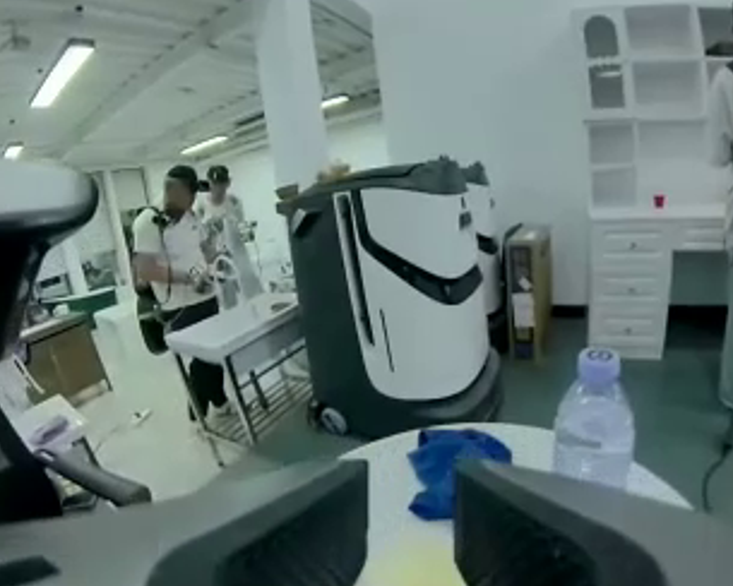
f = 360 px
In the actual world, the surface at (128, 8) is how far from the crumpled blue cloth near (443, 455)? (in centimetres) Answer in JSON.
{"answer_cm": 305.0}

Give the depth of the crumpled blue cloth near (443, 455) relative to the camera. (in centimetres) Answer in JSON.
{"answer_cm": 38.8}

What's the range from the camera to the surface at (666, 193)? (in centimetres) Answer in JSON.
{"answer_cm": 152.9}

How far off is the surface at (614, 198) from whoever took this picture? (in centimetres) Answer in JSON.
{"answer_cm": 164.4}

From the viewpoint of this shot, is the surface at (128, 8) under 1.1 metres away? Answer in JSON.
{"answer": false}

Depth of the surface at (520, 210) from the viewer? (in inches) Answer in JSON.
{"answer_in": 81.2}

